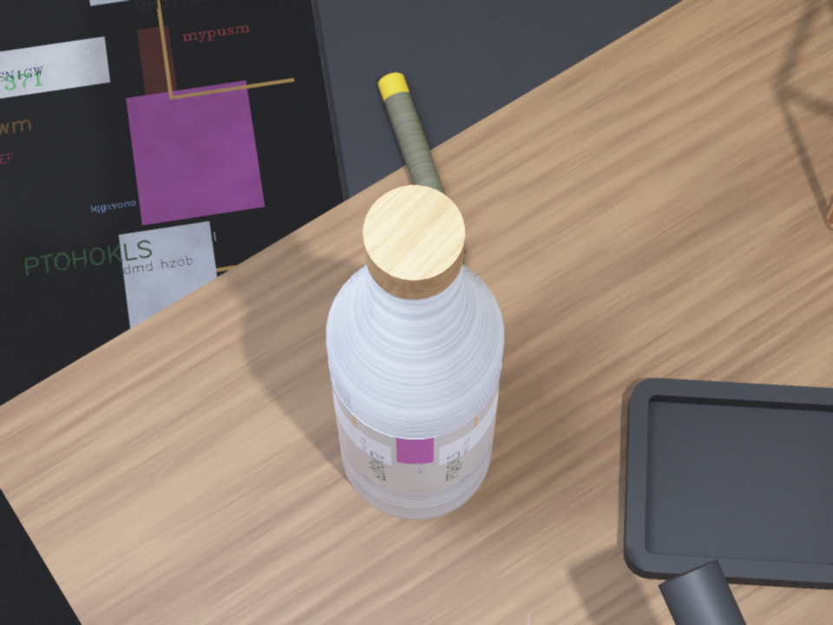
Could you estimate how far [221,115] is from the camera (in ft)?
6.30

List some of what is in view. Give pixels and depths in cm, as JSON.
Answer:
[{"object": "bottle", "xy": [415, 360], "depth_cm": 67.2}]

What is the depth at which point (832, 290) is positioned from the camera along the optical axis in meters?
0.86

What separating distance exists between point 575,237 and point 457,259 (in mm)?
254

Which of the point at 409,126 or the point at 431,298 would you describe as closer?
the point at 431,298

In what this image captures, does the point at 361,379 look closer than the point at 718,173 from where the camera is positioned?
Yes

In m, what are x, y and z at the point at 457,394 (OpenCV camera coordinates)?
(0.014, 0.027, 0.693)

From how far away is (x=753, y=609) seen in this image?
0.81m

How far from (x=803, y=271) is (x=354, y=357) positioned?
0.826ft

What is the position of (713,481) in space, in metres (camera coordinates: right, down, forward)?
(0.117, 0.066, 0.829)

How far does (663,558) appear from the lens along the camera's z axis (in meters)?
0.81

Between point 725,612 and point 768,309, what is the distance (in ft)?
0.64

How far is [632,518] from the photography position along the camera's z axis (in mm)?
815

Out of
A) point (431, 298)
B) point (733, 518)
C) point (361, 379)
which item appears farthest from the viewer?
point (733, 518)

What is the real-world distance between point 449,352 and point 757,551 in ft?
0.68

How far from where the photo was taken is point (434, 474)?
0.77m

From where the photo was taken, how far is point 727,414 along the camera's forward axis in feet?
2.75

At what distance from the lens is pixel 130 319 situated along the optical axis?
1.85 m
